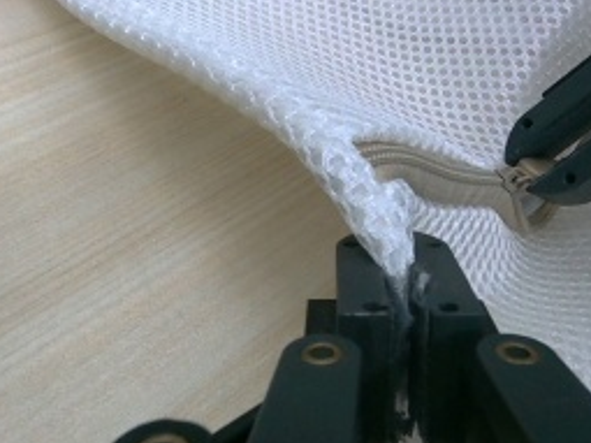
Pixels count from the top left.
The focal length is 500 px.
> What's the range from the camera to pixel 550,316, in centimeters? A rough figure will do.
14 centimeters
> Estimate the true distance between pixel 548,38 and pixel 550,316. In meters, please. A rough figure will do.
0.11 meters
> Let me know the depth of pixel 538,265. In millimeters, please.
154 millimeters
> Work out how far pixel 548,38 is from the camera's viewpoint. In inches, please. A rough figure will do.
7 inches
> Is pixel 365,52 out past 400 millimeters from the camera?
no
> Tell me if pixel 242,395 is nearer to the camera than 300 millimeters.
yes
